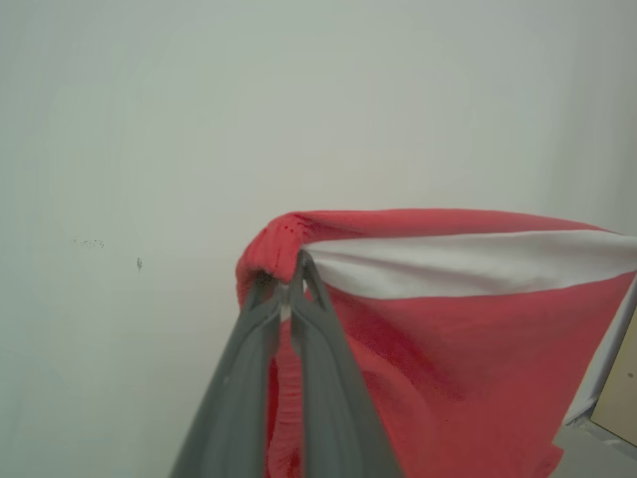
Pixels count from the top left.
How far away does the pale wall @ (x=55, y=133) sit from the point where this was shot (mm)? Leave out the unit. 215
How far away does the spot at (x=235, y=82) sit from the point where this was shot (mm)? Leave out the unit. 315
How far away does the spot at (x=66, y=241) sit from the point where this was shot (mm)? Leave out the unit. 224
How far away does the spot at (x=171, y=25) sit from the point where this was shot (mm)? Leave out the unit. 282
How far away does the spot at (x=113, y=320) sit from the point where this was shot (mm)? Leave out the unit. 251
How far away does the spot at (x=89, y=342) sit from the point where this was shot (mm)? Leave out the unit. 242
